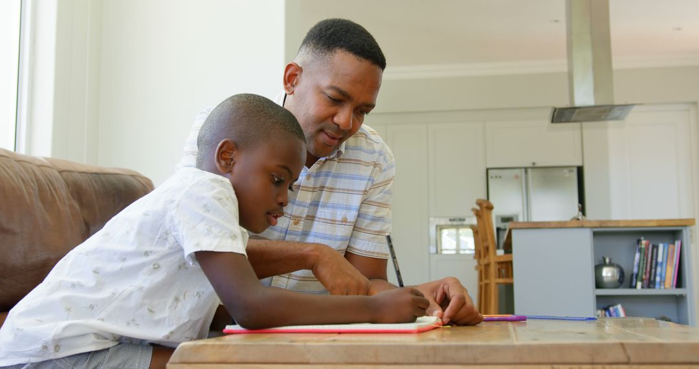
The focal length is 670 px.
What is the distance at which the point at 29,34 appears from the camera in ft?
8.26

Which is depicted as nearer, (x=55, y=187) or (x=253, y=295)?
(x=253, y=295)

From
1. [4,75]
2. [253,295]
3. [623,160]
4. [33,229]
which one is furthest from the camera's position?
[623,160]

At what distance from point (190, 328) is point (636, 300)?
385cm

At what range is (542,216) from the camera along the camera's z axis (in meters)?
7.03

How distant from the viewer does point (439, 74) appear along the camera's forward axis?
24.7ft

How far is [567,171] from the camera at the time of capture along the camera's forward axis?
7.11 metres

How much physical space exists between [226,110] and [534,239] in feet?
10.9

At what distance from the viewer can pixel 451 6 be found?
5.76 metres

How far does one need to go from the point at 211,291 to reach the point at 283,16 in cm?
191

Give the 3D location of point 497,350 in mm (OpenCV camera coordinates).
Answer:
(134, 151, 607)

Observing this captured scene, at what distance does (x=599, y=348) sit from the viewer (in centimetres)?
60

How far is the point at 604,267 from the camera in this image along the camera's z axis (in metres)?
4.07

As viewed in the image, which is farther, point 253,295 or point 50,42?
point 50,42

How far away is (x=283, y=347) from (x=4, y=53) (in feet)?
7.78

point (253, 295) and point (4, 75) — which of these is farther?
point (4, 75)

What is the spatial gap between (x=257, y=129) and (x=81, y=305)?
37 cm

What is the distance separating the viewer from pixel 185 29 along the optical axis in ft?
9.14

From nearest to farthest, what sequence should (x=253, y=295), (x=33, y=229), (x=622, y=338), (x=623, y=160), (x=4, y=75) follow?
(x=622, y=338)
(x=253, y=295)
(x=33, y=229)
(x=4, y=75)
(x=623, y=160)

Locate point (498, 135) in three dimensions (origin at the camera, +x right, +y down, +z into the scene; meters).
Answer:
(1.64, -0.54, 7.39)

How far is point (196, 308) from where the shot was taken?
3.33ft

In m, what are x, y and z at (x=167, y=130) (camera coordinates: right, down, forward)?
(-0.75, -0.22, 2.76)

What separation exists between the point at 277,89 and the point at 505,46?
15.3ft
